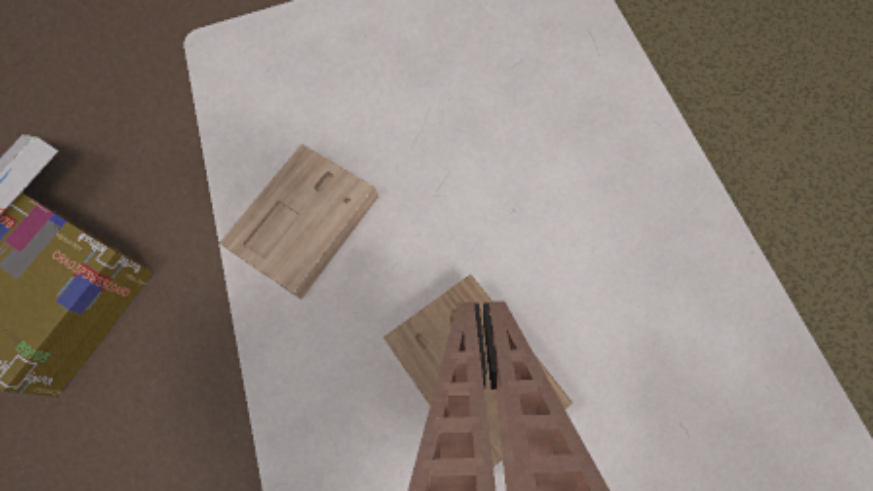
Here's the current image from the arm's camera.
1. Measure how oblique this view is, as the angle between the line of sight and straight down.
20°.
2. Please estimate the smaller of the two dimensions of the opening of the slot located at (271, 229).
1.9 cm.
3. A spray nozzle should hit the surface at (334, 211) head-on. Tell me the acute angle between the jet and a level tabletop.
89°.
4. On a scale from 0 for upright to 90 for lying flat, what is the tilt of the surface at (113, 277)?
0°.
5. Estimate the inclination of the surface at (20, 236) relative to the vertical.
90°.
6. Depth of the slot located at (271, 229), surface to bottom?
0.4 cm.
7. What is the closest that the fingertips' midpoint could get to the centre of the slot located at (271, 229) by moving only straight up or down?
15.7 cm.
